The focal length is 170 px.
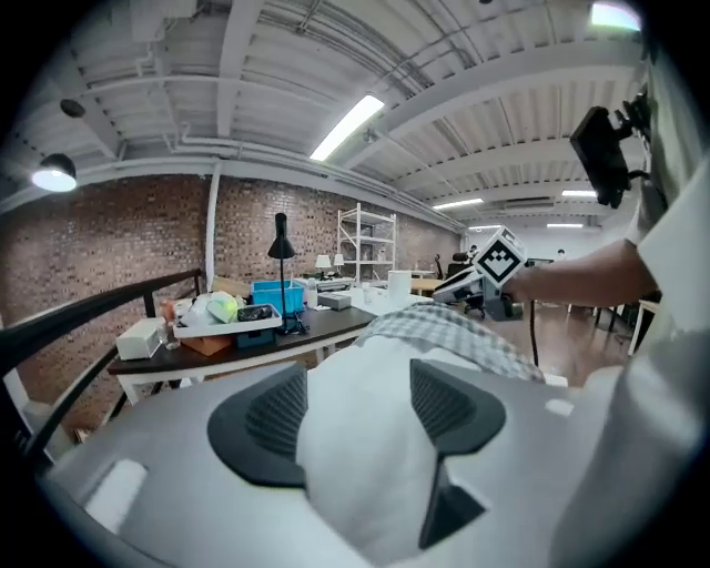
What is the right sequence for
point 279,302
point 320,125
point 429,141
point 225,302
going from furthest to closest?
point 429,141 > point 320,125 > point 279,302 > point 225,302

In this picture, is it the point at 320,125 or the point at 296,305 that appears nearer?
the point at 296,305

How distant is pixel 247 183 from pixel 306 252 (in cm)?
149.0

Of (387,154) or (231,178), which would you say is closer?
(231,178)

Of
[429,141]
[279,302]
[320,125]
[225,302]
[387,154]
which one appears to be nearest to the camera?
[225,302]

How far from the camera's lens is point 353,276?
3.412m

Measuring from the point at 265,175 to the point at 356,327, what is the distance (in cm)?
282.4

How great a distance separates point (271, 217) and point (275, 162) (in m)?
0.944

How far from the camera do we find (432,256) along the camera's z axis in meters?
5.313

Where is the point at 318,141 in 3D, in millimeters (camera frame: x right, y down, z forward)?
(-641, -2202, 2167)

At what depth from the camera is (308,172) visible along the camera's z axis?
265.8 centimetres

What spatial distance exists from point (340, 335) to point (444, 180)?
11.218 feet

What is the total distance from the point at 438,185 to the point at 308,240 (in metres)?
3.360

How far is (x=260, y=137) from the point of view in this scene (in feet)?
6.042

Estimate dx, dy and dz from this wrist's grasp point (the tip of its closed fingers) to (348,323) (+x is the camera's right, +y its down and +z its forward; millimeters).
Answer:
(-60, 158, 701)

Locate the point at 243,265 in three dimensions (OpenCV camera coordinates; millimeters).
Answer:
(-1750, -225, 2237)

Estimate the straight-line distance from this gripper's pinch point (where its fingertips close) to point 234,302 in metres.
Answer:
0.666

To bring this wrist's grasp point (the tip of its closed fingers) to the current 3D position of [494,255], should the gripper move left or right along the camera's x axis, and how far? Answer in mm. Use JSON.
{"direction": "right", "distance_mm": 207}

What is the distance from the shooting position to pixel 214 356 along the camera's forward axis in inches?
17.60

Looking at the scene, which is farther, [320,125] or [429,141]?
[429,141]

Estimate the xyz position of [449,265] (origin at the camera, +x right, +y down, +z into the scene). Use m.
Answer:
(1.769, -0.292, 3.056)

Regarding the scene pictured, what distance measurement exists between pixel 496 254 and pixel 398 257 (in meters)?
4.202

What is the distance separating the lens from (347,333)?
0.768m

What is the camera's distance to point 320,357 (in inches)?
59.32

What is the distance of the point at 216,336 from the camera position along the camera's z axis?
0.465 m

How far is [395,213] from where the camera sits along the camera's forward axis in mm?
4089

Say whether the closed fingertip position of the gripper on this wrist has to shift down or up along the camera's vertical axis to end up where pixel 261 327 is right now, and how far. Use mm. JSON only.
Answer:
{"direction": "down", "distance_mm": 114}
